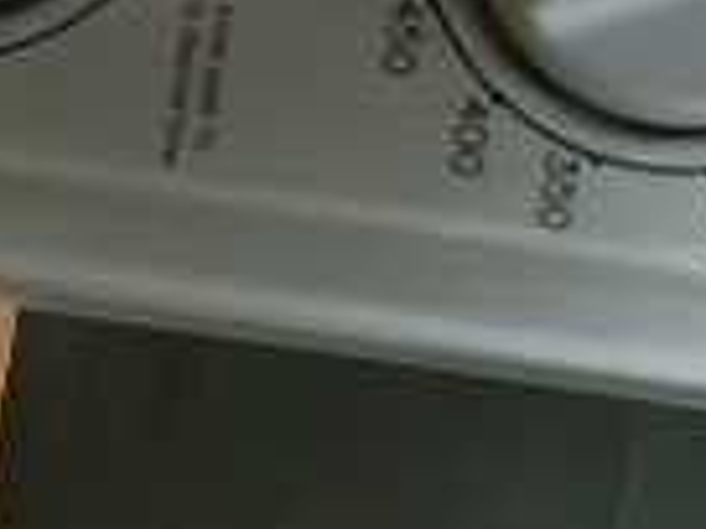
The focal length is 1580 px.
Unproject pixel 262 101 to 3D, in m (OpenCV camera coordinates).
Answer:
(-0.007, -0.013, 0.127)

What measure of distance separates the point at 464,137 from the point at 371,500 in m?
0.37

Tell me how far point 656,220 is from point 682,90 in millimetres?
11

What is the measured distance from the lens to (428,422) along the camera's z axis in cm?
48.5

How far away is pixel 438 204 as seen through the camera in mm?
127

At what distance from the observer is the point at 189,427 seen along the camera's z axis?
0.50 meters

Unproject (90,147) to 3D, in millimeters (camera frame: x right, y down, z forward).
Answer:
(-21, -9, 127)

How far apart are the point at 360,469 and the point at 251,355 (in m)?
0.05

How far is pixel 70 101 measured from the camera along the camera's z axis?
0.417 feet

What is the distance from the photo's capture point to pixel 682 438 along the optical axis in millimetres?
470

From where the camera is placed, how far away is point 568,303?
12.7 centimetres

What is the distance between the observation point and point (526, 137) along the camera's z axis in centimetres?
12.7

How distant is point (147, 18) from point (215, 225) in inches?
0.70

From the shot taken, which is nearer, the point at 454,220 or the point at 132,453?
the point at 454,220

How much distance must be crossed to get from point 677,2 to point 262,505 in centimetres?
38.8

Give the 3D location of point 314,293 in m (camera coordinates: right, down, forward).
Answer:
(-0.003, 0.002, 0.127)

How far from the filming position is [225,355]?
499 millimetres

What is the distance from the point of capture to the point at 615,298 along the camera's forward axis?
12.8 cm

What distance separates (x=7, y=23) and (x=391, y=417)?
36.8cm

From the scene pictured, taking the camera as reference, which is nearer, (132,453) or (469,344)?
(469,344)
